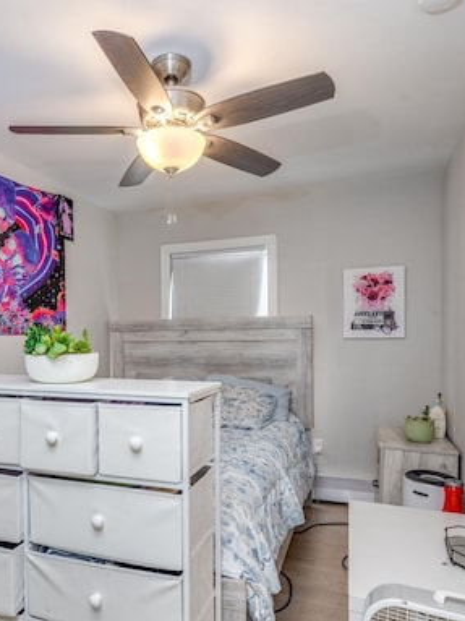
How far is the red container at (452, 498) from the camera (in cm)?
228.1
